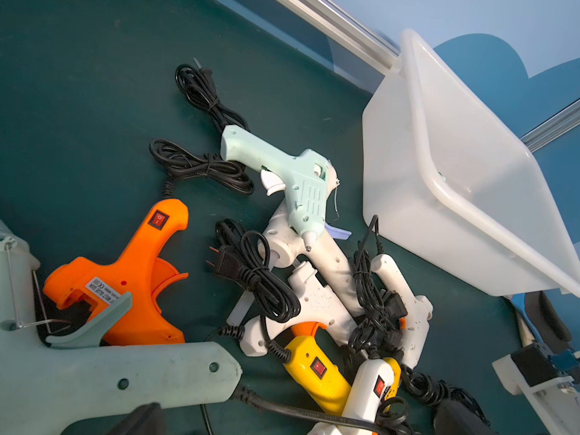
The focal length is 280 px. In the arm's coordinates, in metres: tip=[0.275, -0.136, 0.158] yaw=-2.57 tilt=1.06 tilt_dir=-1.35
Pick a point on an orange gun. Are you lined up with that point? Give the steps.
Orange gun: at (140, 274)
Where the gripper would land, going straight down: (217, 400)
Gap right in the image ≈ -0.058 m
Gap up in the image ≈ 0.071 m
Image right, in the arm's axes = (cos(yaw), sin(yaw)) = (cos(-2.57), sin(-2.57)) = (-0.841, -0.541)
Image up, in the arm's axes = (-sin(yaw), cos(yaw)) = (0.541, -0.841)
Move = gap right × image right + gap up × image up = -0.058 × (-0.841, -0.541) + 0.071 × (0.541, -0.841) = (0.087, -0.028) m
New position = tip + move = (0.275, -0.136) + (0.087, -0.028) = (0.362, -0.164) m
Distance to move = √(0.087² + (-0.028)²) = 0.091 m
Lined up (within 0.02 m)? 0.091 ≥ 0.02, so no
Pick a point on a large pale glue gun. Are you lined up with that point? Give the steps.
Large pale glue gun: at (4, 389)
Where the gripper would land, going straight down: (217, 400)
Gap right in the image ≈ -0.100 m
Gap up in the image ≈ 0.004 m
Image right, in the arm's axes = (cos(yaw), sin(yaw)) = (cos(-2.57), sin(-2.57)) = (-0.841, -0.541)
Image up, in the arm's axes = (-sin(yaw), cos(yaw)) = (0.541, -0.841)
Move = gap right × image right + gap up × image up = -0.100 × (-0.841, -0.541) + 0.004 × (0.541, -0.841) = (0.086, 0.051) m
New position = tip + move = (0.275, -0.136) + (0.086, 0.051) = (0.361, -0.085) m
Distance to move = √(0.086² + 0.051²) = 0.100 m
Lined up (within 0.02 m)? 0.100 ≥ 0.02, so no
